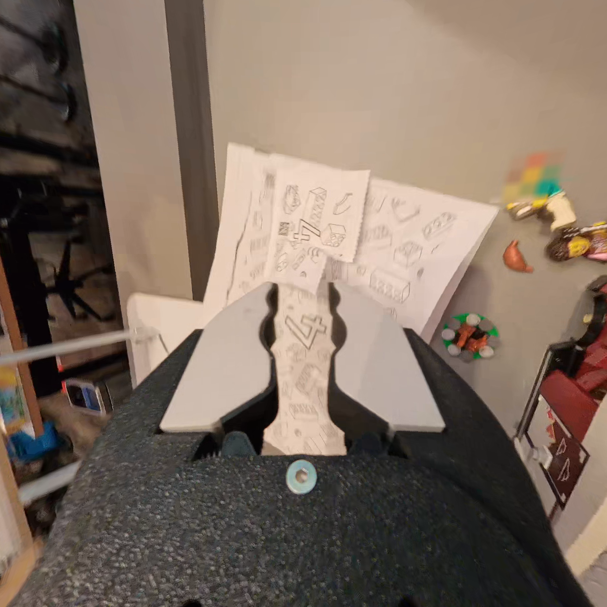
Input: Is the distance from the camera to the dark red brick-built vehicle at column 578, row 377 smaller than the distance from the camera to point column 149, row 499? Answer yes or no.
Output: no
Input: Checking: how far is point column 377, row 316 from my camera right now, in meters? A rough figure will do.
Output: 0.10 m
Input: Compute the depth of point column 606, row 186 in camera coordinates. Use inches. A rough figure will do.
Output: 5 in
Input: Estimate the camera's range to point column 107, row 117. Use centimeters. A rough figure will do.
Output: 30 cm
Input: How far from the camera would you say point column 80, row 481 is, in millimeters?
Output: 52 mm
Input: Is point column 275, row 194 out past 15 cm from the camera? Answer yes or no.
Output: yes
